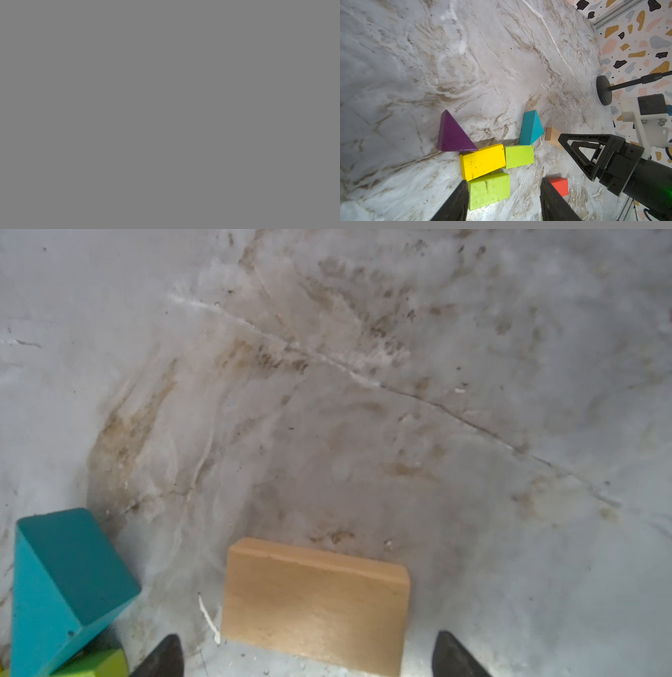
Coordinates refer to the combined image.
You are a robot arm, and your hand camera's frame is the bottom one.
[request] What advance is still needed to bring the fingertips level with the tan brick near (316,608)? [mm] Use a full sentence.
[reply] The approach-axis offset between the TCP and the tan brick near (316,608) is 14 mm.
